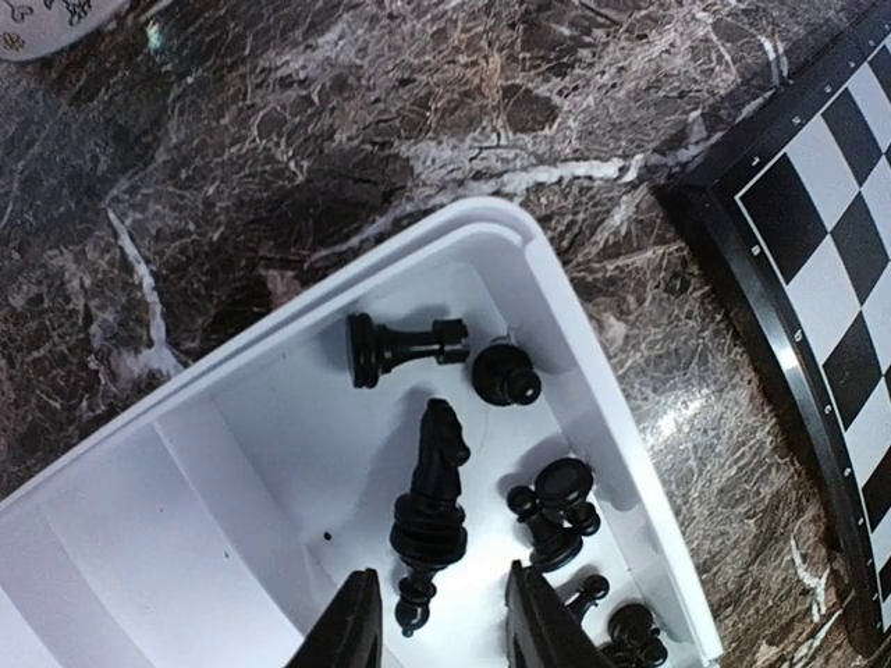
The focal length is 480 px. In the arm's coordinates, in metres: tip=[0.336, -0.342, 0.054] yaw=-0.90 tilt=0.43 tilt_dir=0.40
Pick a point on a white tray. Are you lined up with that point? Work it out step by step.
White tray: at (169, 546)
Spot straight below the gripper: (437, 557)
Offset right in the image ≈ -0.078 m
Offset up in the image ≈ -0.007 m (as if seen from straight overhead; perspective puts the point's pixel above the landing spot)
Image right, in the arm's axes = (cos(yaw), sin(yaw)) = (cos(-0.90), sin(-0.90)) = (0.622, -0.783)
Image up, in the arm's axes = (-sin(yaw), cos(yaw)) = (0.783, 0.622)
Move = offset right · image right + offset up · image up = -0.078 · (0.622, -0.783) + (-0.007) · (0.783, 0.622) = (-0.054, 0.057) m
Target = tip + move = (0.336, -0.342) + (-0.054, 0.057) = (0.282, -0.285) m
Distance to move = √((-0.054)² + 0.057²) = 0.079 m
Lined up (within 0.02 m)? 0.079 ≥ 0.02, so no
